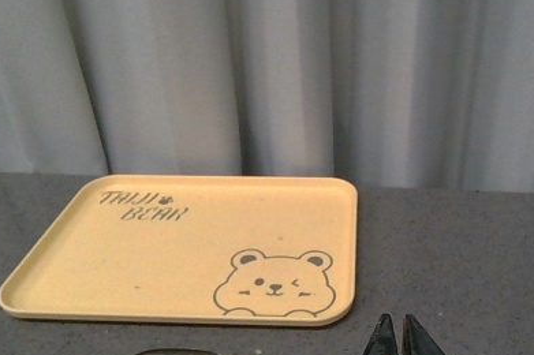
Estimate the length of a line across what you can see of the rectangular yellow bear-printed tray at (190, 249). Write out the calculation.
Real size ≈ 31.2 cm
Edge pixels: (32, 247), (353, 253)
Size in the image = √((353 - 32)² + (253 - 247)²) = 321 px
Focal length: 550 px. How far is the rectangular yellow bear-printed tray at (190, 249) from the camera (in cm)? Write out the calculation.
Depth = focal length × real size / size in the image = 550 × 31.2 / 321 = 53.5 cm
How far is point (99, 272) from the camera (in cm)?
51.0
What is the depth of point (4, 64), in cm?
56.7
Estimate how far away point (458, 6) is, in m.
0.56
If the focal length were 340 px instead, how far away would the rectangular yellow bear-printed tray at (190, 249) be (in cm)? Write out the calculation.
Depth = focal length × real size / size in the image = 340 × 31.2 / 321 = 33.0 cm
